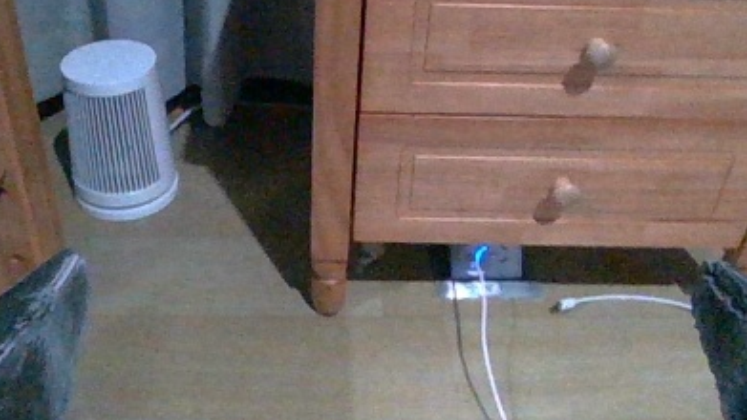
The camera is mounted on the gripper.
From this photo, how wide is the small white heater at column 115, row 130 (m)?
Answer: Just about 0.123 meters.
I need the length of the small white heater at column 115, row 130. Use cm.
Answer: Best guess, 22.9 centimeters.
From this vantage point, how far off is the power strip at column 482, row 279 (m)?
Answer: 0.821 meters, roughly.
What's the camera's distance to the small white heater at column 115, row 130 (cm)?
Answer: Estimated at 92.6 centimeters.
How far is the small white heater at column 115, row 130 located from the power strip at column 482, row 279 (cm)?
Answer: Around 46.4 centimeters, point to point.
